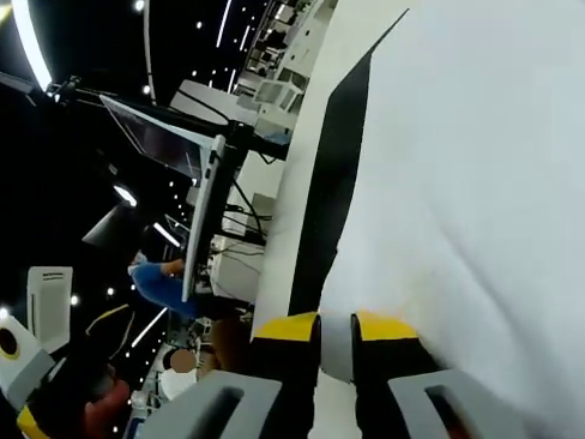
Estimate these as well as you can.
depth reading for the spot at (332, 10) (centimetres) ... 198.9
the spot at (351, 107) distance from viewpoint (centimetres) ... 24.1
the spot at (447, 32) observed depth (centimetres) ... 10.7
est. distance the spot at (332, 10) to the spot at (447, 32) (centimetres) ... 282.5
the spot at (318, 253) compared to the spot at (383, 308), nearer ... spot at (383, 308)
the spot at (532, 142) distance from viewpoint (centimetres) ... 5.4
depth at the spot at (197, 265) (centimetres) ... 38.1
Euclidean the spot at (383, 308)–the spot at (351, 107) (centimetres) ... 20.7
